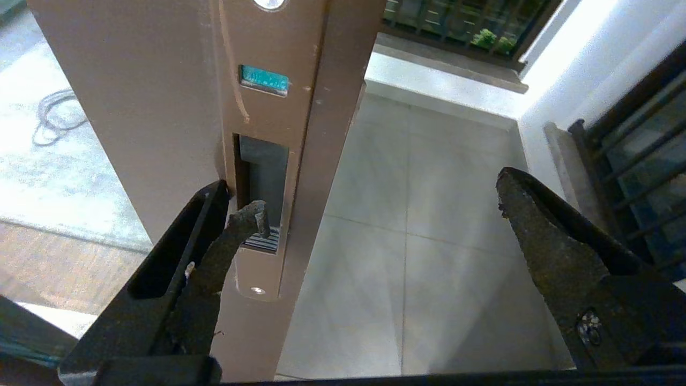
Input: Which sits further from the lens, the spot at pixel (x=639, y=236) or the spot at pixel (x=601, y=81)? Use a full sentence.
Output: In this photo, of the spot at pixel (x=601, y=81) and the spot at pixel (x=639, y=236), the more distant one is the spot at pixel (x=601, y=81).
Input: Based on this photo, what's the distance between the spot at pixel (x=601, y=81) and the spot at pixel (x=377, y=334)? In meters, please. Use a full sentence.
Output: Measured in 3D, the distance from the spot at pixel (x=601, y=81) to the spot at pixel (x=377, y=334) is 1.29m.
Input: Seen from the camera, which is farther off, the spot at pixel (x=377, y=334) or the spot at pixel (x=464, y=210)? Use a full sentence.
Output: Checking the spot at pixel (x=377, y=334) against the spot at pixel (x=464, y=210), the farther from the camera turns out to be the spot at pixel (x=464, y=210).
